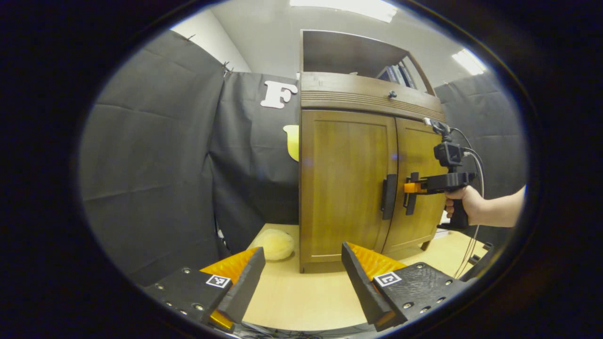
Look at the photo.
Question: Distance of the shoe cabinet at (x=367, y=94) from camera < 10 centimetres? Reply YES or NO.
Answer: NO

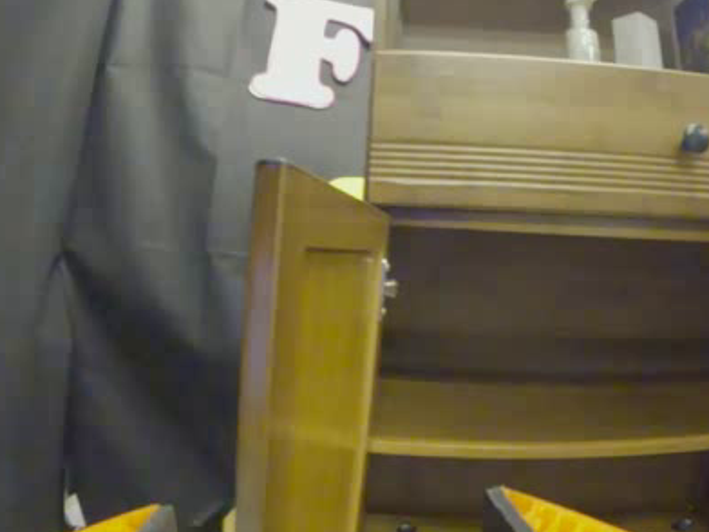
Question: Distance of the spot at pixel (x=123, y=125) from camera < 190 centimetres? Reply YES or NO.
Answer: YES

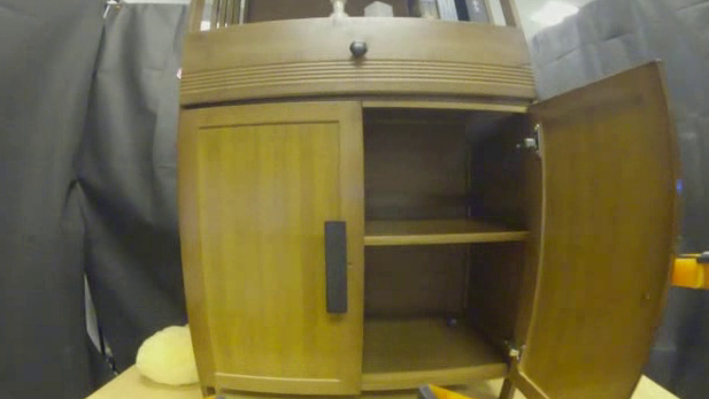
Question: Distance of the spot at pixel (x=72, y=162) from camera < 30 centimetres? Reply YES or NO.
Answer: NO

